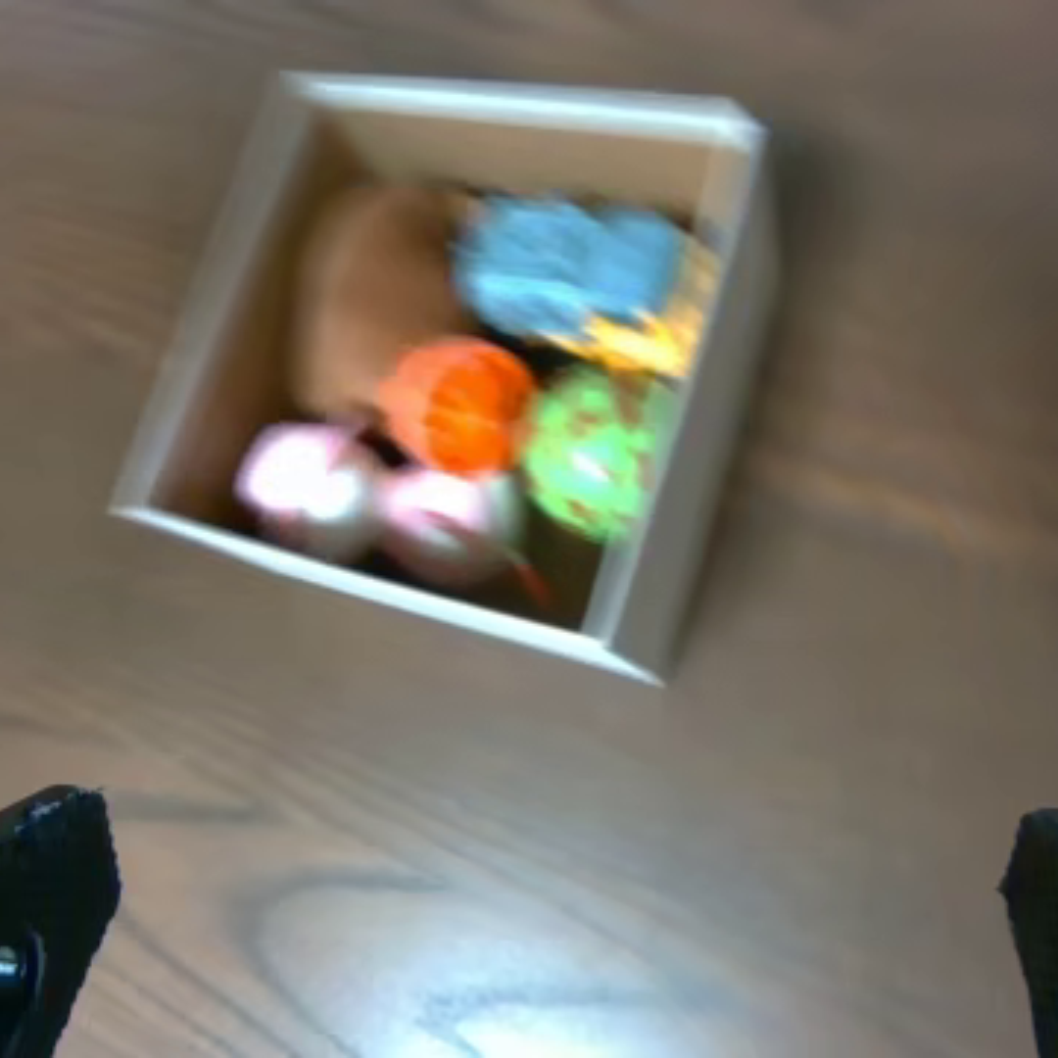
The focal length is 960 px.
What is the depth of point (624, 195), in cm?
36.6
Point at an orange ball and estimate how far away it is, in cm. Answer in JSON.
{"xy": [459, 386], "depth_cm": 34.6}
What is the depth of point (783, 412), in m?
0.392
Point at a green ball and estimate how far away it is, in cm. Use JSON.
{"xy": [592, 459], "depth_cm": 33.8}
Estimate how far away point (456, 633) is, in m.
0.406
